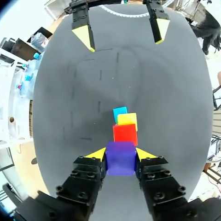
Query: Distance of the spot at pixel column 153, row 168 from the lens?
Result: 0.062 meters or so.
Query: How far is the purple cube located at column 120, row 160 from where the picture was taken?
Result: Estimated at 0.082 meters.
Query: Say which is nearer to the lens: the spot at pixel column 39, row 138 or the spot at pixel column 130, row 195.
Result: the spot at pixel column 130, row 195
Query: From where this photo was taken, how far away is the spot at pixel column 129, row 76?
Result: That's 0.245 meters.
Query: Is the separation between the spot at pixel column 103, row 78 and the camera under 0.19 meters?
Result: No.
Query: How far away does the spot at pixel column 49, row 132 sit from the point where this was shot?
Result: 0.282 meters or so.
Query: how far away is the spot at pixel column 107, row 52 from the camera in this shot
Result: Roughly 0.259 meters from the viewpoint.
